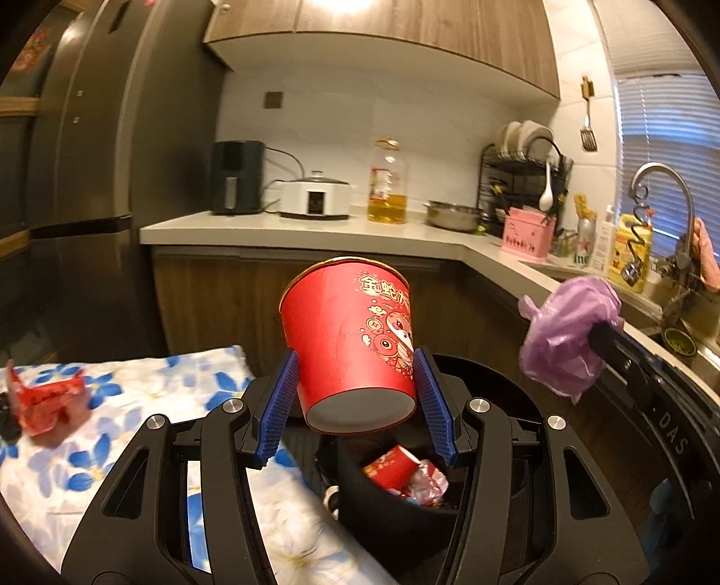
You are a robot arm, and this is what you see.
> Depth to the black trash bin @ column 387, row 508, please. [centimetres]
16 cm
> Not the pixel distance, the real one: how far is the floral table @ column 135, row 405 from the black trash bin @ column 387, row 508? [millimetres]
341 mm
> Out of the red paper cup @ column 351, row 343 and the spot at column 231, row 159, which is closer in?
the red paper cup @ column 351, row 343
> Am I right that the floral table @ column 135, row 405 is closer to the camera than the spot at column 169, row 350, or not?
yes
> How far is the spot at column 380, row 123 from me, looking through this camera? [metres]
1.11 m
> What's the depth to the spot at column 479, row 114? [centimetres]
110 cm
